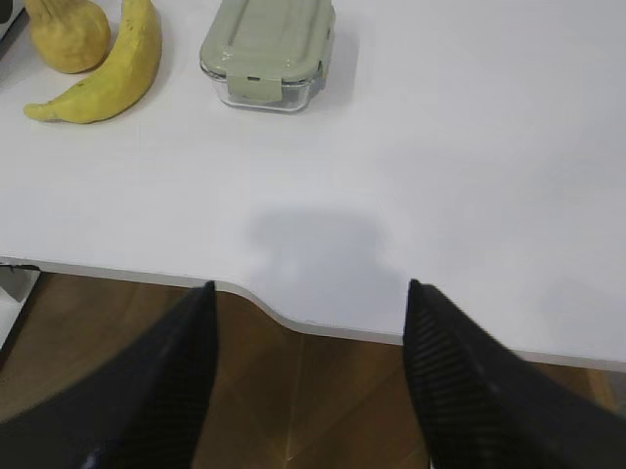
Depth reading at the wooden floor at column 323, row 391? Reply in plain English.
Roughly 42 inches from the viewpoint.
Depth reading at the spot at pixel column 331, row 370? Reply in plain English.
Roughly 43 inches from the viewpoint.
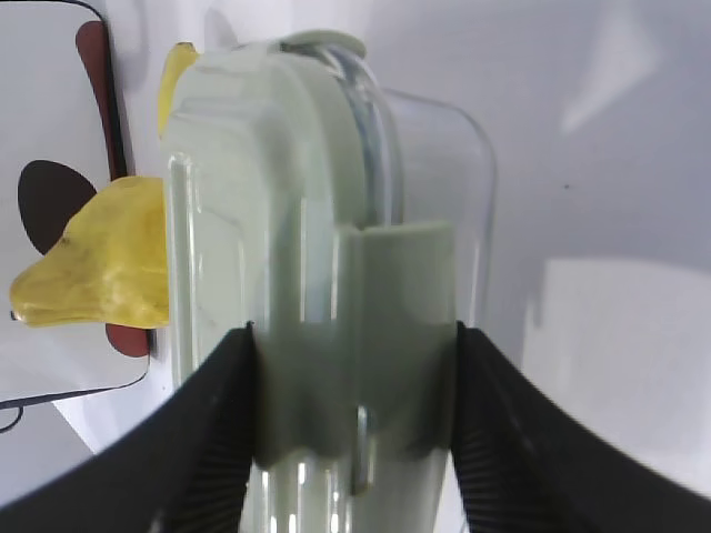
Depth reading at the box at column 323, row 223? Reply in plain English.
Roughly 4 inches from the viewpoint.
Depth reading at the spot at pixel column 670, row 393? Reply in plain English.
Roughly 5 inches from the viewpoint.
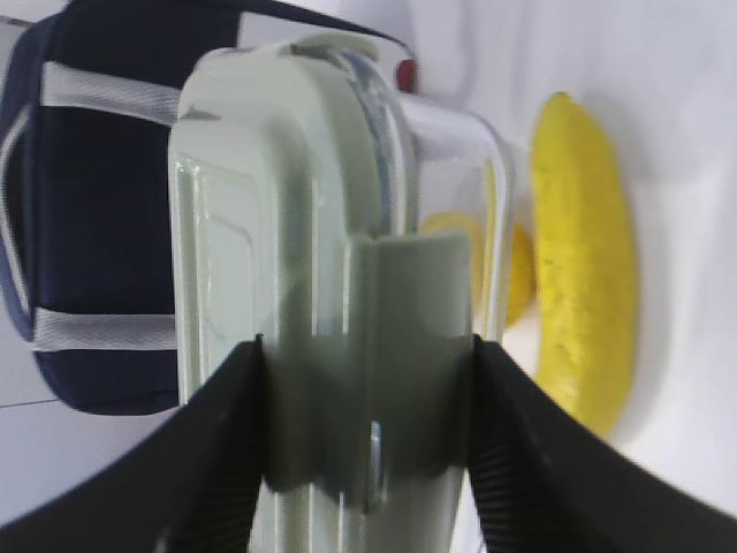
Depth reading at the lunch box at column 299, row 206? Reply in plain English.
Roughly 4 inches from the viewpoint.
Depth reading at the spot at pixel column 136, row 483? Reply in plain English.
Roughly 3 inches from the viewpoint.
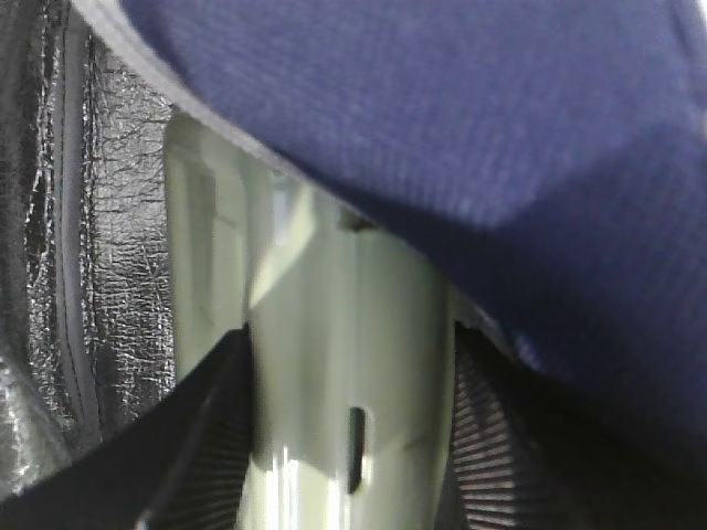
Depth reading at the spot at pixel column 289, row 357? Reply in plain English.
Roughly 4 inches from the viewpoint.
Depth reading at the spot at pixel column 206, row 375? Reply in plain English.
Roughly 4 inches from the viewpoint.
